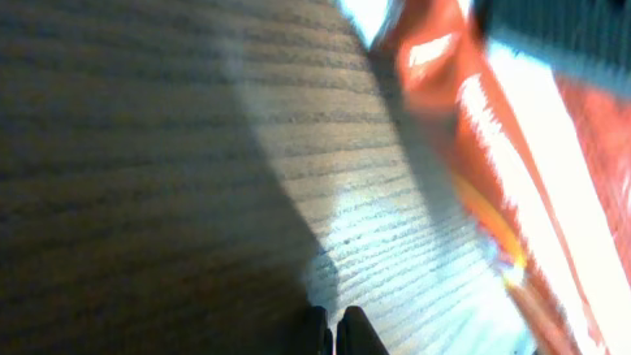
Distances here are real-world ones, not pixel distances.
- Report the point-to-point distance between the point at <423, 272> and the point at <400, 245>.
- 0.027 meters
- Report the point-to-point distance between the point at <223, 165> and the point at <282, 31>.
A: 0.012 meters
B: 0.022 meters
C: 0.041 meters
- B: 0.022 meters
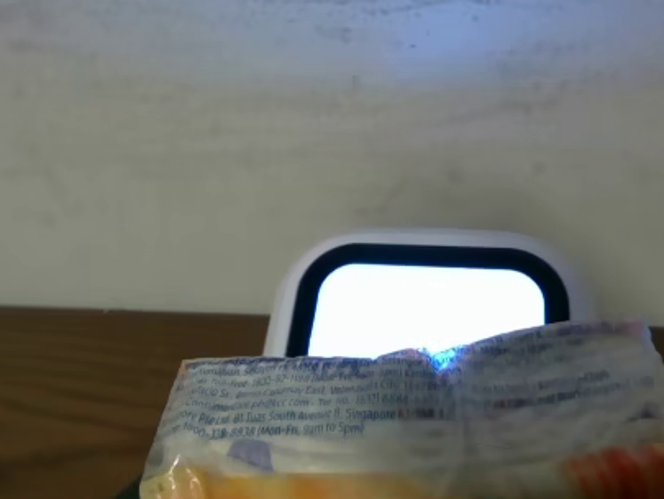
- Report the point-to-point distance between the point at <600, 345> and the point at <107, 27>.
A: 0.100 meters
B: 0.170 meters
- B: 0.170 meters
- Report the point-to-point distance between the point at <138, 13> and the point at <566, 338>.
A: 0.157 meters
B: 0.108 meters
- A: 0.157 meters
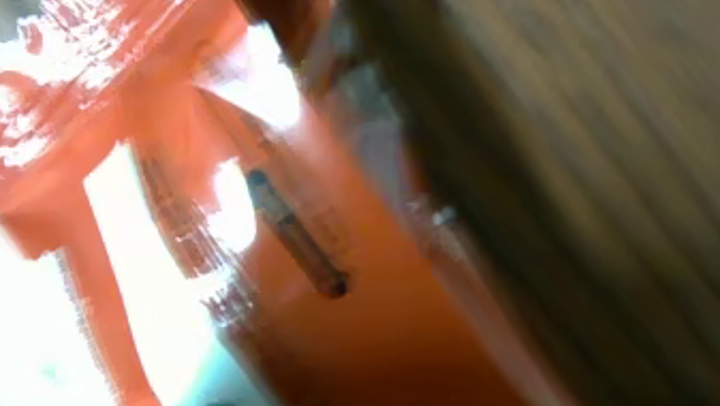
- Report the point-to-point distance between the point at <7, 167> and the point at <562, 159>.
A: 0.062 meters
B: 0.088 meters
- A: 0.062 meters
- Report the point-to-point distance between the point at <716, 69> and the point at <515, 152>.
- 0.027 meters
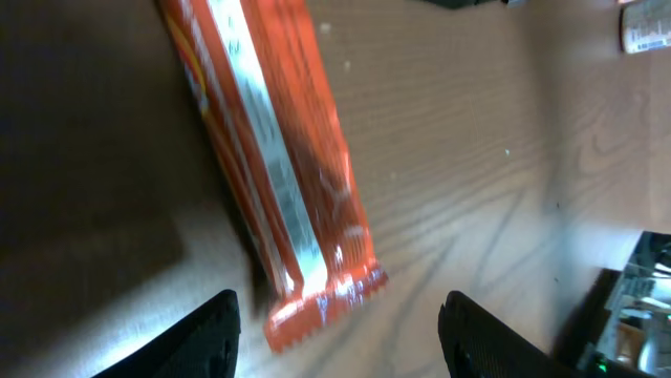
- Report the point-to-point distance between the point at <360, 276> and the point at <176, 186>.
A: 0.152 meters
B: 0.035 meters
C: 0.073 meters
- C: 0.073 meters
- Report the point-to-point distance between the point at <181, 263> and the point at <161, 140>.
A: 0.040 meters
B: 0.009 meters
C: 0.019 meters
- A: 0.040 meters
